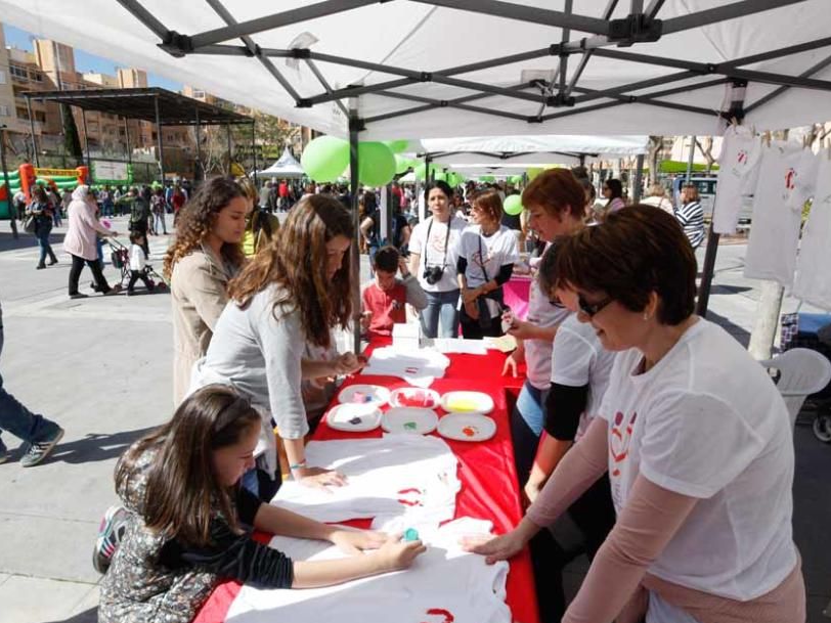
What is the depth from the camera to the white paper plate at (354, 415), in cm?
243.2
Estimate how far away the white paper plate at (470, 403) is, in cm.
258.2
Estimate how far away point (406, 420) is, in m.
2.391
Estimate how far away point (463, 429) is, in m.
2.316
